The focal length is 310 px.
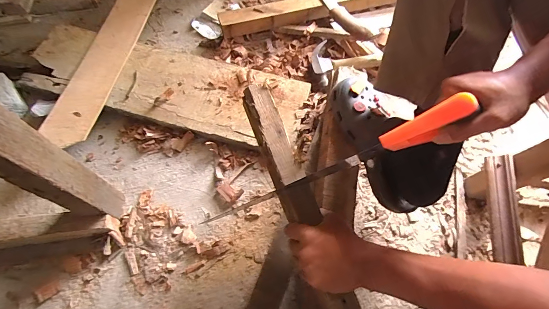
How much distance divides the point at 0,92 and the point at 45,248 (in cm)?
37.0

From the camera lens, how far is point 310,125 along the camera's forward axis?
0.664m

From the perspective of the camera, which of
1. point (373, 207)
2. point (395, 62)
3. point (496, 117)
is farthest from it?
point (373, 207)

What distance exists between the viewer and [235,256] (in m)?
0.564

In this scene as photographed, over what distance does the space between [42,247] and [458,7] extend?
782mm

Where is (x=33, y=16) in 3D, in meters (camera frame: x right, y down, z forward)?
(-0.661, -0.380, 0.840)

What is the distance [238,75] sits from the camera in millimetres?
704

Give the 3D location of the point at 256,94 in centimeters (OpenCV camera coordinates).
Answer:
(-2.9, -9.4, 48.6)

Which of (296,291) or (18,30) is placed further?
(18,30)

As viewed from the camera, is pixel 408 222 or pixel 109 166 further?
pixel 109 166

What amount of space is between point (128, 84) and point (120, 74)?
33 millimetres

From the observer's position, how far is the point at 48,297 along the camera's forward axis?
1.763 feet

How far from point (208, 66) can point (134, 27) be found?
0.764ft

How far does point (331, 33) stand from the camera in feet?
2.531

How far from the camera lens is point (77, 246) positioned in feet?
1.868

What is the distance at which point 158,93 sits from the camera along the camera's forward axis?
692 mm

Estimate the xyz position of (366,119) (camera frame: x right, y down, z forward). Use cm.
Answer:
(15.2, -5.8, 50.6)

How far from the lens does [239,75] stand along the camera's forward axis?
705mm

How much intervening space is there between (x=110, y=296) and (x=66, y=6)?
79.1 centimetres

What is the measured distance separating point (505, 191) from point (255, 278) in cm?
44.7

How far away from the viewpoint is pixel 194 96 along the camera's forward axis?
0.689m

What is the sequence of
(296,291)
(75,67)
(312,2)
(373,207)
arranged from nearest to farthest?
(296,291), (373,207), (75,67), (312,2)

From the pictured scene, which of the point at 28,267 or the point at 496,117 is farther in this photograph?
the point at 28,267
